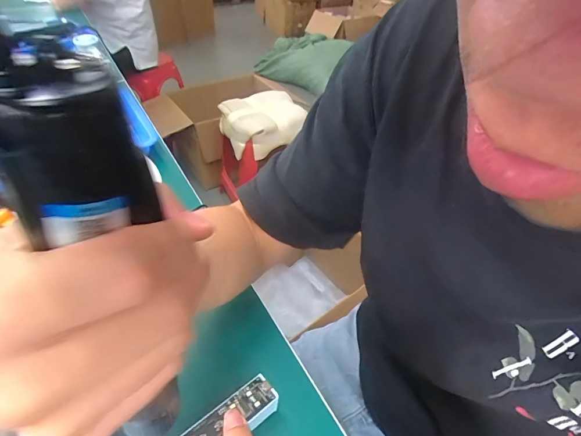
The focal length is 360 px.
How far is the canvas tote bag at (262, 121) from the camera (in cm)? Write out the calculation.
Edge pixels: (219, 125), (303, 125)
Physical size: about 33.1 cm
Size in pixels = 303 - 219 = 84 px
Depth = focal length * physical size / size in pixels = 360 * 33.1 / 84 = 141.9 cm
